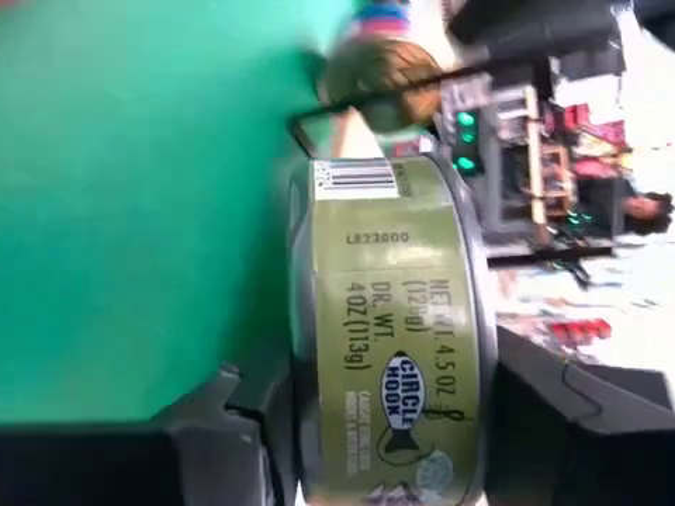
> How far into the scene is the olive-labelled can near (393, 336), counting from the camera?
About 0.08m.
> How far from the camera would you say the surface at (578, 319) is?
Depth: 3.98m.
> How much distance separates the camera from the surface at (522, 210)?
Its depth is about 3.26m.
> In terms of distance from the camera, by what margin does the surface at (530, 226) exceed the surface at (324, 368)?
About 3.07m further away.
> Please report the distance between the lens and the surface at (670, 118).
Depth: 3.22m.
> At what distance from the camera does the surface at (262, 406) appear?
Around 0.06m.
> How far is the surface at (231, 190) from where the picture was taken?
Looks like 0.23m.
